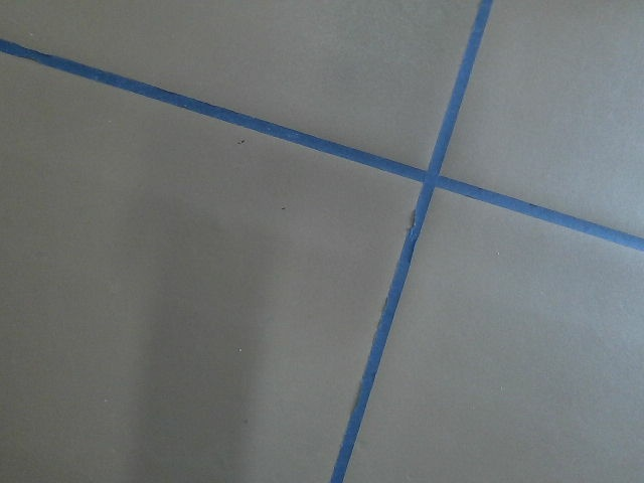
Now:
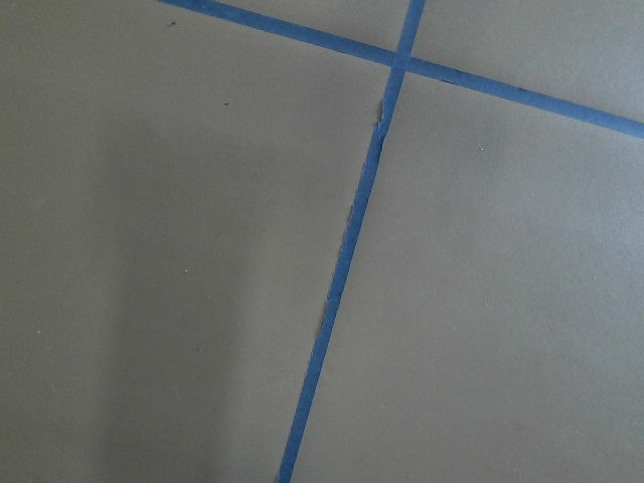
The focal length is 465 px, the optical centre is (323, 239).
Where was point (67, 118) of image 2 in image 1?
[147, 215]
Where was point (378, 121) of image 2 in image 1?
[411, 227]
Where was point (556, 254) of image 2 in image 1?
[562, 345]
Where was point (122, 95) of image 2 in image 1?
[195, 198]
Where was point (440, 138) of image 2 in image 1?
[463, 243]
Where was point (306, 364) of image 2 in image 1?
[341, 437]
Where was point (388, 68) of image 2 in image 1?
[420, 184]
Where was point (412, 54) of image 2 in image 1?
[440, 173]
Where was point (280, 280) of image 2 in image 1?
[322, 360]
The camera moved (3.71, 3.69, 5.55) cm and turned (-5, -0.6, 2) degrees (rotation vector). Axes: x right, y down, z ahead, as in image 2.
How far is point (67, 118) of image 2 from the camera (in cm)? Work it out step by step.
Match in image 1: (147, 215)
Lens distortion: small
With the camera's turn undone = (147, 215) rotated by (5, 0.6, -2) degrees = (150, 180)
Parallax in x = 150 - 67 = 83 px
Pixels from centre = 150 - 323 = -173 px
Depth = (focal length · move right - pixels from centre · move ahead) / parallax = (465 · 3.71 - (-173) · 5.55) / 83 = (1725.15 - (-960.15)) / 83 = 2685.3 / 83 = 32.4 cm
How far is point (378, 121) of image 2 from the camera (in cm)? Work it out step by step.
Match in image 1: (411, 227)
Lens distortion: small
With the camera's turn undone = (411, 227) rotated by (5, 0.6, -2) degrees = (415, 183)
Parallax in y = 183 - 121 = 62 px
Pixels from centre = 183 - 239 = -56 px
Depth = (focal length · move down - pixels from centre · move ahead) / parallax = (465 · 3.69 - (-56) · 5.55) / 62 = (1715.85 - (-310.8)) / 62 = 2026.65 / 62 = 32.7 cm
